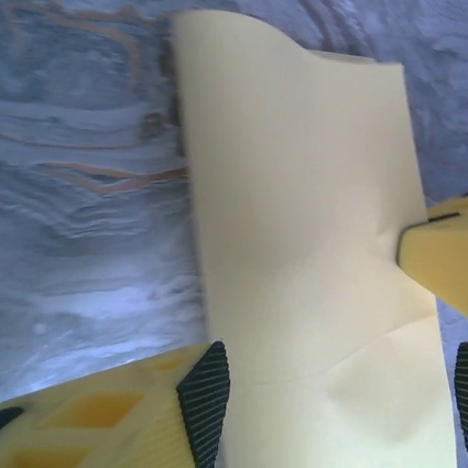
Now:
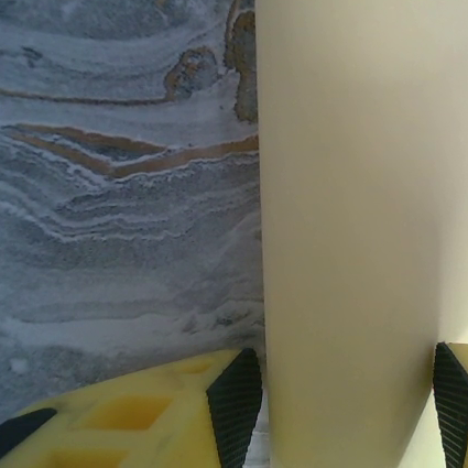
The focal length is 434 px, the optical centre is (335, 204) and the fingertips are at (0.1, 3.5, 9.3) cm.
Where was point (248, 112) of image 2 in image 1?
[184, 151]
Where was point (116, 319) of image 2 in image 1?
[104, 291]
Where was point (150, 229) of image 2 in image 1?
[126, 227]
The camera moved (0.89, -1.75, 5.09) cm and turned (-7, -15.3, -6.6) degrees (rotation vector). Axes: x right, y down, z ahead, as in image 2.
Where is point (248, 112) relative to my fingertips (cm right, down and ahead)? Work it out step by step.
In image 1: (184, 151)
Lens distortion: small
Corrected for the turn = (184, 151) rotated by (7, 15.3, 6.6) degrees = (313, 90)
Parallax in x = 313 - 248 = 65 px
Pixels from centre = 313 - 335 = -22 px
Depth = (focal length * move right - pixels from centre * move ahead) / parallax = (434 * 0.89 - (-22) * 5.09) / 65 = (386.26 - (-111.98)) / 65 = 498.24 / 65 = 7.7 cm
Right of the camera = (x - centre x) * depth / focal length = (248 - 335) * 7.7 / 434 = -1.5 cm
Down from the camera = (y - centre y) * depth / focal length = (112 - 204) * 7.7 / 434 = -1.6 cm
From the fingertips = (right, down, depth) - fingertips = (-1.5, -1.6, 7.7) - (0.1, 3.5, 9.3) = (-1.6, -5.1, -1.6) cm
Between the fingers? no
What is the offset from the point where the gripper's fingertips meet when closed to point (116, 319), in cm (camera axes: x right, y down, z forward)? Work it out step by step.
In image 1: (104, 291)
Lens distortion: small
Corrected for the turn = (104, 291) rotated by (7, 15.3, 6.6) degrees = (234, 213)
Parallax in x = 234 - 116 = 118 px
Pixels from centre = 234 - 335 = -101 px
Depth = (focal length * move right - pixels from centre * move ahead) / parallax = (434 * 0.89 - (-101) * 5.09) / 118 = (386.26 - (-514.09)) / 118 = 900.35 / 118 = 7.6 cm
Right of the camera = (x - centre x) * depth / focal length = (116 - 335) * 7.6 / 434 = -3.8 cm
Down from the camera = (y - centre y) * depth / focal length = (319 - 204) * 7.6 / 434 = 2.0 cm
From the fingertips = (right, down, depth) - fingertips = (-3.8, 2.0, 7.6) - (0.1, 3.5, 9.3) = (-3.9, -1.5, -1.7) cm
Between the fingers? no
